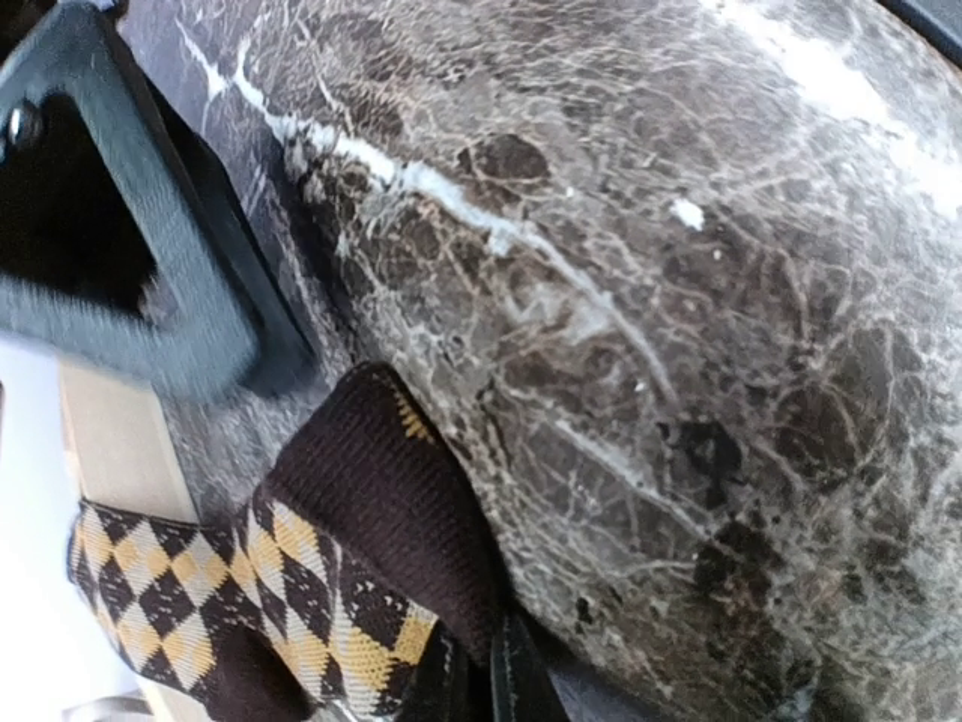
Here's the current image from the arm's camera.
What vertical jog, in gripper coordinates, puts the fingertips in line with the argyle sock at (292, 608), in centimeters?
Down by 2.7 centimeters
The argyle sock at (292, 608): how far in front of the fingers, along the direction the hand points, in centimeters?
2.5 centimeters
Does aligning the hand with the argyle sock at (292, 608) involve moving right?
No
